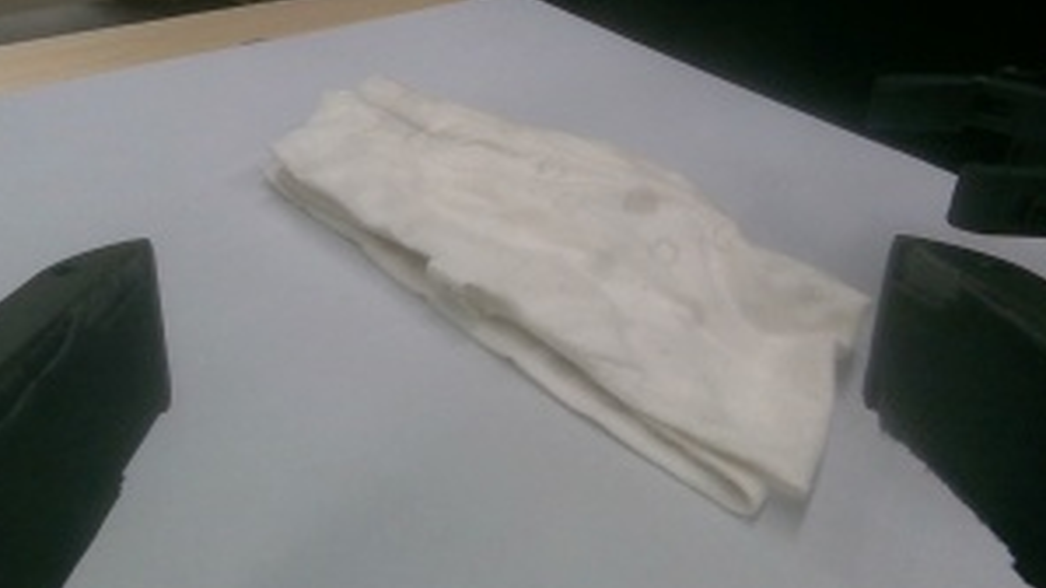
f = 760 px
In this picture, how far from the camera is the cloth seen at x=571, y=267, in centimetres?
About 31.4 centimetres
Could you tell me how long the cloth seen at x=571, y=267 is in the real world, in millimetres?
About 259 millimetres
